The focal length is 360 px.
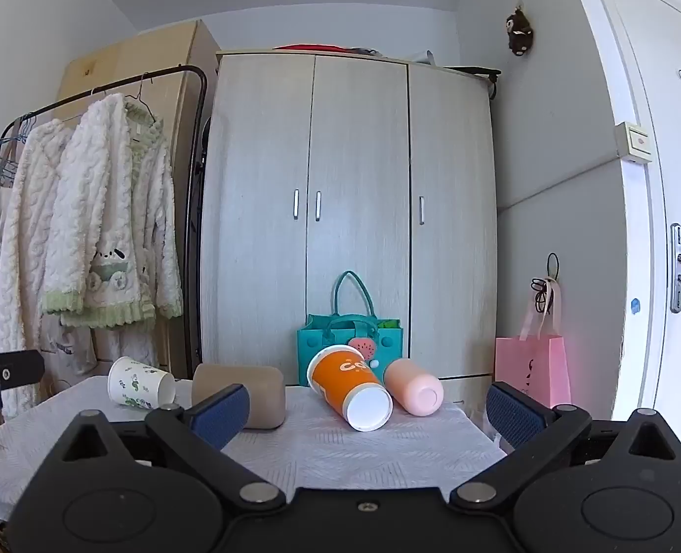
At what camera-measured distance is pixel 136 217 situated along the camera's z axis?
93.4cm

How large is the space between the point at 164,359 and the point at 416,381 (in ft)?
3.564

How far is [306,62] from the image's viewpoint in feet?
3.936

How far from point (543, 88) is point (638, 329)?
2.636ft

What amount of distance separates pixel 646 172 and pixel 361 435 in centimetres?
86.6

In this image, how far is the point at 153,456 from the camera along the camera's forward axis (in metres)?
0.071

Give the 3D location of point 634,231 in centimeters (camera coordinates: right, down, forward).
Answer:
(66.3, -11.7, 63.6)

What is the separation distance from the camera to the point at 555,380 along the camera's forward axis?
804 millimetres

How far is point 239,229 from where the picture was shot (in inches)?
46.10

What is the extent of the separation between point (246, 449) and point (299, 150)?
1.046 metres

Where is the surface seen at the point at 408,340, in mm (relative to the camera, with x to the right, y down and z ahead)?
(232, 221, 1239)

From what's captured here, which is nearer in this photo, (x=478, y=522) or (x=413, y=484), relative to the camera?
(x=478, y=522)

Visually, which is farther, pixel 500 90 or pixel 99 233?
pixel 500 90

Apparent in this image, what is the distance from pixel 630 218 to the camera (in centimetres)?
63.8

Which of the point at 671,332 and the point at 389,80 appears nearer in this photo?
the point at 671,332

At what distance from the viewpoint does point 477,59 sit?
150.3 cm

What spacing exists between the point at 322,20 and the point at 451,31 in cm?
76.7

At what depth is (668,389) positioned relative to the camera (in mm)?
618

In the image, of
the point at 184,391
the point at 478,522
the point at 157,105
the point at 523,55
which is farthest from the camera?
the point at 157,105

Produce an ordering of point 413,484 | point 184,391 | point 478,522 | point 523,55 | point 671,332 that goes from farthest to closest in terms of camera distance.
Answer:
point 523,55, point 671,332, point 184,391, point 413,484, point 478,522

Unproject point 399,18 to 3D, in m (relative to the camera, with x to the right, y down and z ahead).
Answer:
(0.323, -1.569, 1.801)

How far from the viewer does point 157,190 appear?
1.031m

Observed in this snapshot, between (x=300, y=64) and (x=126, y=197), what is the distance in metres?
0.785
